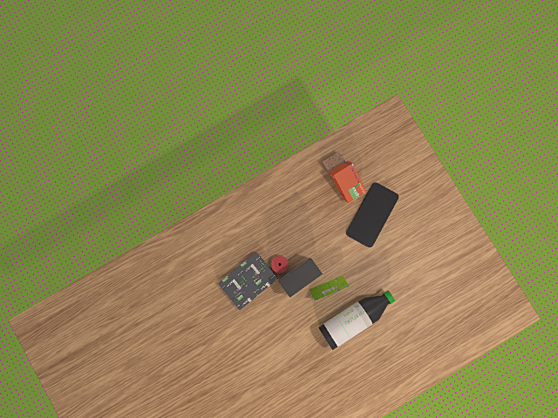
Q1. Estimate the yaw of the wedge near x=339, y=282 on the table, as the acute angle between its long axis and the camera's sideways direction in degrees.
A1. Approximately 22 deg.

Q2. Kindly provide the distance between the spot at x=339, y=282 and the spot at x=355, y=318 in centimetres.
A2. Approximately 9.4 cm.

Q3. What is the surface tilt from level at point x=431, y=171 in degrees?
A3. Approximately 0 deg.

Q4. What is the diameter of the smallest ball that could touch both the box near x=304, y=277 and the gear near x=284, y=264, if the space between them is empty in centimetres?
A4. Approximately 0.8 cm.

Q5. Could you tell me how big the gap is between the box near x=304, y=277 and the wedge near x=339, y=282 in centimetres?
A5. Approximately 1.8 cm.

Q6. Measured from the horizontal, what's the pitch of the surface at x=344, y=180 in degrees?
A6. Approximately 26 deg.

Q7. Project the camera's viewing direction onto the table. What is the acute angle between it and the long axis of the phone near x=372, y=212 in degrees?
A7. Approximately 30 deg.

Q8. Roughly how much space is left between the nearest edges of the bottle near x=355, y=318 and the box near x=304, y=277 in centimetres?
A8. Approximately 10.0 cm.

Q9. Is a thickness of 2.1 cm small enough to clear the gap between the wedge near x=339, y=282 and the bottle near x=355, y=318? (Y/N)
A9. Y.

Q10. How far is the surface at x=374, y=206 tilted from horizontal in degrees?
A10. Approximately 0 deg.

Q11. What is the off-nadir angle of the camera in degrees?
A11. Approximately 5 deg.

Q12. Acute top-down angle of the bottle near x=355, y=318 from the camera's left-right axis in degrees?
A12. Approximately 32 deg.

